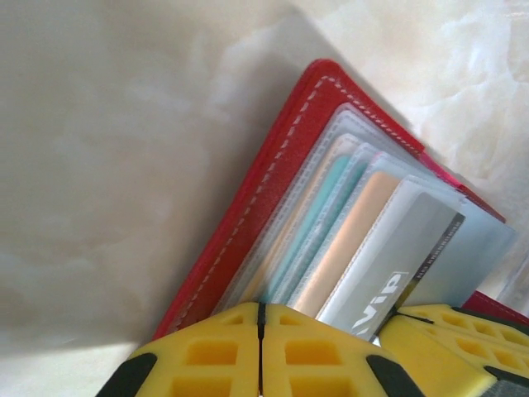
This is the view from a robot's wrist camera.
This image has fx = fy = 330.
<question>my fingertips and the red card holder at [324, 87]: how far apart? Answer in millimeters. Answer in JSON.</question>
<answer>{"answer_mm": 65}</answer>
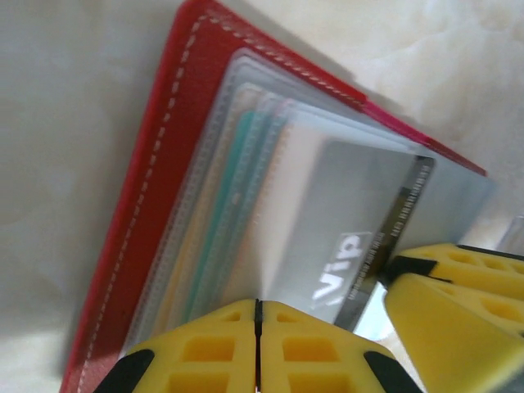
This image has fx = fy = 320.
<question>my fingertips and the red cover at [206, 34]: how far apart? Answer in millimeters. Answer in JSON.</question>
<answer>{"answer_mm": 74}</answer>
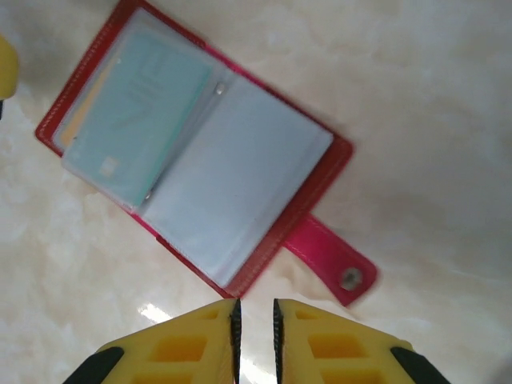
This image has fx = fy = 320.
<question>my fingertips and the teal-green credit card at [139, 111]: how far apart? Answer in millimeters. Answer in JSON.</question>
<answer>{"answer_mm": 132}</answer>
